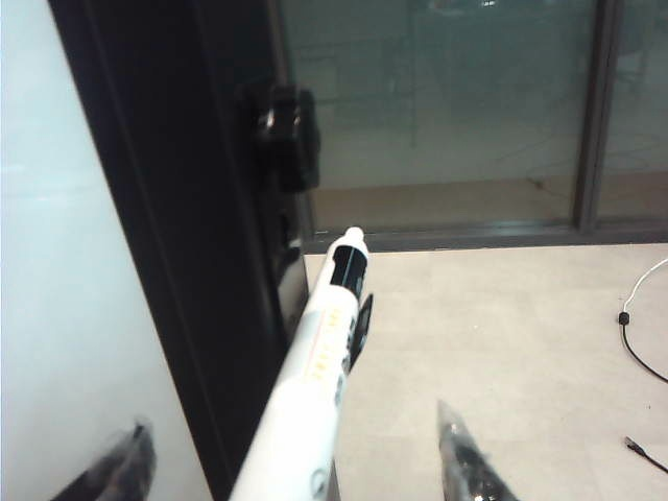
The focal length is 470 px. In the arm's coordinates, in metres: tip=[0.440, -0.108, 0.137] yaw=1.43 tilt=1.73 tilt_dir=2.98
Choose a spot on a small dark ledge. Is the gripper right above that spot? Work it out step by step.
Small dark ledge: pixel (362, 327)
Going straight down, the gripper lands at: (295, 433)
Error right in the picture ~ 0.015 m
Error up in the picture ~ 0.032 m
Picture right, in the arm's axes = (cos(yaw), sin(yaw)) = (cos(1.43), sin(1.43)) = (0.140, 0.990)
Picture up, in the arm's axes = (-sin(yaw), cos(yaw)) = (-0.990, 0.140)
Move = error right * picture right + error up * picture up = 0.015 * (0.140, 0.990) + 0.032 * (-0.990, 0.140) = (-0.030, 0.019) m
Target = tip + move = (0.440, -0.108) + (-0.030, 0.019) = (0.410, -0.089) m
Length of the move = sqrt((-0.030)**2 + 0.019**2) = 0.036 m
Lined up (within 0.02 m)? 0.036 >= 0.02, so no
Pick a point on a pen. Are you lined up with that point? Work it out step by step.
Pen: pixel (318, 387)
Going straight down, the gripper lands at: (295, 433)
Error right in the picture ~ 0.006 m
Error up in the picture ~ 0.004 m
Picture right, in the arm's axes = (cos(yaw), sin(yaw)) = (cos(1.43), sin(1.43)) = (0.140, 0.990)
Picture up, in the arm's axes = (-sin(yaw), cos(yaw)) = (-0.990, 0.140)
Move = error right * picture right + error up * picture up = 0.006 * (0.140, 0.990) + 0.004 * (-0.990, 0.140) = (-0.003, 0.006) m
Target = tip + move = (0.440, -0.108) + (-0.003, 0.006) = (0.437, -0.102) m
Length of the move = sqrt((-0.003)**2 + 0.006**2) = 0.007 m
Lined up (within 0.02 m)? 0.007 < 0.02, so yes
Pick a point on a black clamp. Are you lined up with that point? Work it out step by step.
Black clamp: pixel (283, 129)
Going straight down, the gripper lands at: (295, 433)
Error right in the picture ~ 0.002 m
Error up in the picture ~ 0.021 m
Picture right, in the arm's axes = (cos(yaw), sin(yaw)) = (cos(1.43), sin(1.43)) = (0.140, 0.990)
Picture up, in the arm's axes = (-sin(yaw), cos(yaw)) = (-0.990, 0.140)
Move = error right * picture right + error up * picture up = 0.002 * (0.140, 0.990) + 0.021 * (-0.990, 0.140) = (-0.021, 0.005) m
Target = tip + move = (0.440, -0.108) + (-0.021, 0.005) = (0.419, -0.103) m
Length of the move = sqrt((-0.021)**2 + 0.005**2) = 0.022 m
Lined up (within 0.02 m)? 0.022 >= 0.02, so no
